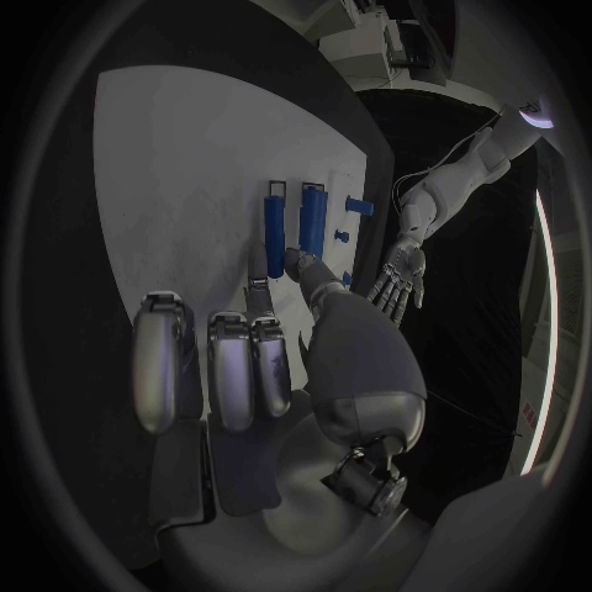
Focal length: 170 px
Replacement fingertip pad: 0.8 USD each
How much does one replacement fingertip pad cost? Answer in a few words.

0.8 USD

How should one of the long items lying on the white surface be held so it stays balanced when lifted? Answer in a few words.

Gently, near its middle

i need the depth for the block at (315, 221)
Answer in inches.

6.2

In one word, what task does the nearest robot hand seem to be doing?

Grasping

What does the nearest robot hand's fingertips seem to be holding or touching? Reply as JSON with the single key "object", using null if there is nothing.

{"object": "blue bar"}

